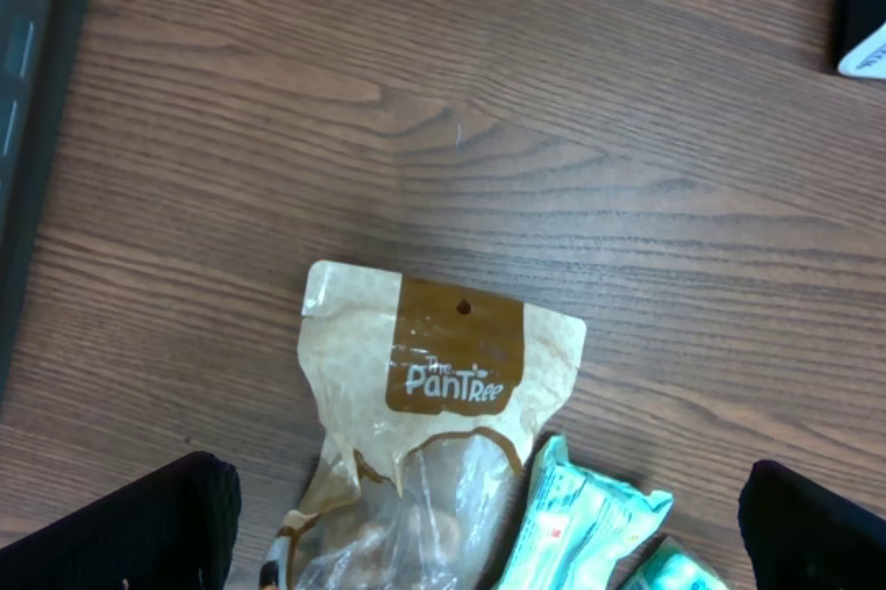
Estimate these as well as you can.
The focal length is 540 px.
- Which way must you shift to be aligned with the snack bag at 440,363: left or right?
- left
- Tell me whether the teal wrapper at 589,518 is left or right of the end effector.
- right
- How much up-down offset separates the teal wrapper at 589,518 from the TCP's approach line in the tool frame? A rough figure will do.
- down 0.15 meters
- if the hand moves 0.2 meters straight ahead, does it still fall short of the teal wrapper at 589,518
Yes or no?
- no
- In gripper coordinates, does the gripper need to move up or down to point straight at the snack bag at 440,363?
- down
